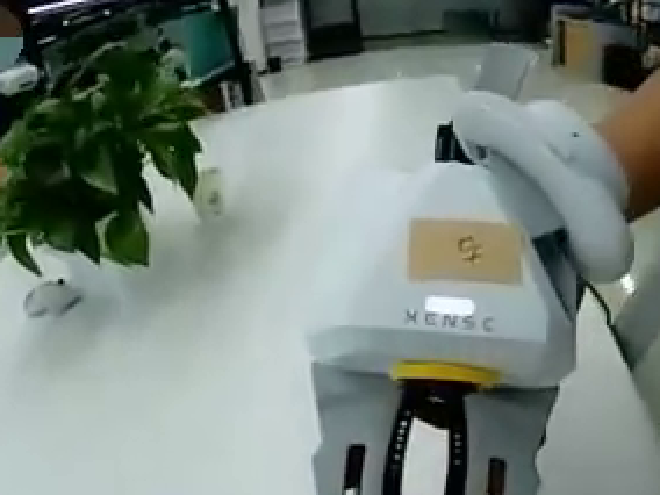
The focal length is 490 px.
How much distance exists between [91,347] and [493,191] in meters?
0.60

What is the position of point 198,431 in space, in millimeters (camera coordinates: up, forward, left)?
(-161, 416, 125)

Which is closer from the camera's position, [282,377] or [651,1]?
[282,377]

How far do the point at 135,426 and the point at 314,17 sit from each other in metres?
6.68

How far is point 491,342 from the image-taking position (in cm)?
10.0

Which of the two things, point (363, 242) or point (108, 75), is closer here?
point (363, 242)

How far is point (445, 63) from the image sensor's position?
15.840 feet

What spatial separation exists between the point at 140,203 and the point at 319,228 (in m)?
0.26

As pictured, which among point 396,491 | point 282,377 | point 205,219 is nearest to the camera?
point 396,491

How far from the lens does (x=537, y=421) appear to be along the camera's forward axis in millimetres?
148

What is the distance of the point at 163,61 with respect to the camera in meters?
0.63

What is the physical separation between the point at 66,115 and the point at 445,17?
6231 millimetres

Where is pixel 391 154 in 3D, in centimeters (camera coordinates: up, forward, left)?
(18.5, 95.0, -11.5)

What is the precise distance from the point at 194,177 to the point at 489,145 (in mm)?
618

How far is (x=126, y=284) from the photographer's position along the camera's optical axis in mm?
710

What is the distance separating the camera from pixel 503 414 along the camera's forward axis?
0.15m

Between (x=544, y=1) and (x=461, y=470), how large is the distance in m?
6.49

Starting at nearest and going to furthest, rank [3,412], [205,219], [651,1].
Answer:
[3,412] → [205,219] → [651,1]

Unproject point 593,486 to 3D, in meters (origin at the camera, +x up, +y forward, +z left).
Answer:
(-0.165, 0.280, -0.187)

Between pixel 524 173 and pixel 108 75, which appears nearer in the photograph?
pixel 524 173

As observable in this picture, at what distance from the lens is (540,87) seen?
14.266 ft

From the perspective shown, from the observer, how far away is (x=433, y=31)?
19.563 feet

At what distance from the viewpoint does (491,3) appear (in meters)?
5.51
